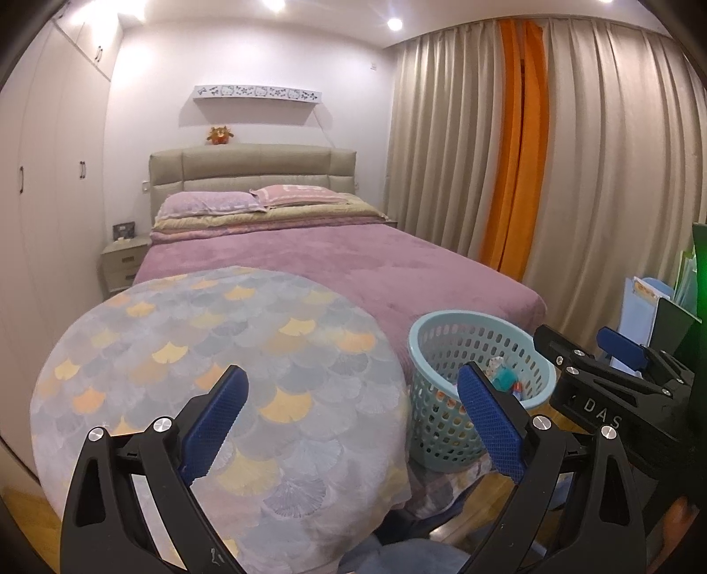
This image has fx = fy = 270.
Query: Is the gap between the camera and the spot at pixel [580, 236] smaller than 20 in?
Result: no
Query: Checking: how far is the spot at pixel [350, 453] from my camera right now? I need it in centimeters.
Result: 23.0 cm.
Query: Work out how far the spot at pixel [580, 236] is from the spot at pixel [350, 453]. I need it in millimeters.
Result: I'd say 1857 mm.
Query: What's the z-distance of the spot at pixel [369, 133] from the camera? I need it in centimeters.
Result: 258.0 cm, roughly.
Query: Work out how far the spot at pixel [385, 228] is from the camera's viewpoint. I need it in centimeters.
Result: Roughly 201.3 cm from the viewpoint.
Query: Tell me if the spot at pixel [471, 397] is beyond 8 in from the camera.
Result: no
